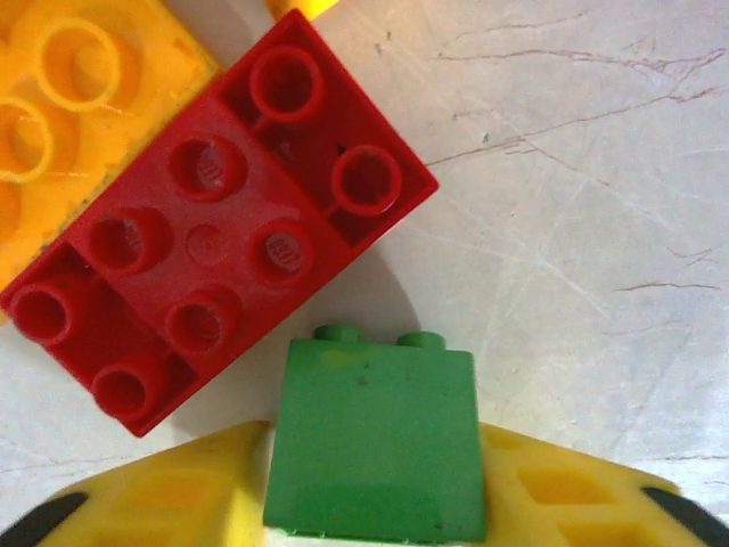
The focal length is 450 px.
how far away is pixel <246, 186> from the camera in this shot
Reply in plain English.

Approximately 0.063 metres.

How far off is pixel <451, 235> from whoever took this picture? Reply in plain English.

About 0.084 metres from the camera.

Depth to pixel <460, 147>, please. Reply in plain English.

The camera is 0.081 metres from pixel <460, 147>.

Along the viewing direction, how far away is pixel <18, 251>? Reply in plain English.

The depth is 0.073 metres.

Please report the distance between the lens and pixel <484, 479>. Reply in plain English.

0.067 metres from the camera.

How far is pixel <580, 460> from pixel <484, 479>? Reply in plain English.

About 0.017 metres.

